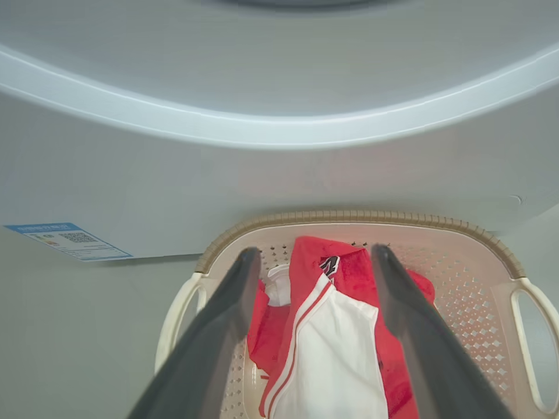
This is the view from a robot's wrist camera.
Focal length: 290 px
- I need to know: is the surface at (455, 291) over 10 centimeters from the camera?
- yes
